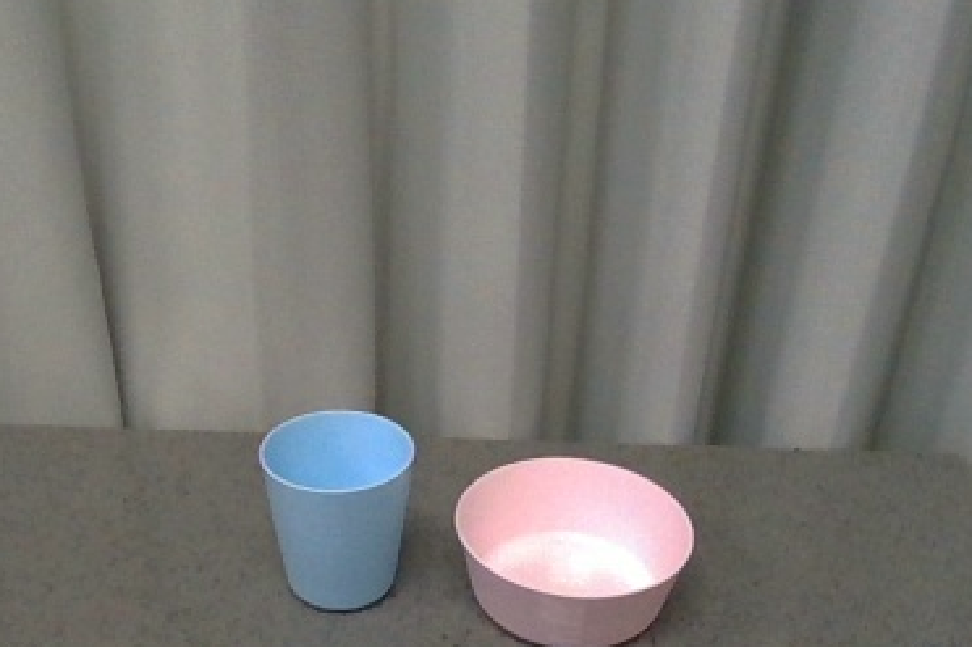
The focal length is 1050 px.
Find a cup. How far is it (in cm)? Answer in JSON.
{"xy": [334, 464], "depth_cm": 56.0}
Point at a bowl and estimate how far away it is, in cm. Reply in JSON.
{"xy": [580, 548], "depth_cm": 57.5}
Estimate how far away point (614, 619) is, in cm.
49.3
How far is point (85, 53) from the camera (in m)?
0.594
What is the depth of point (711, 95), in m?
0.580
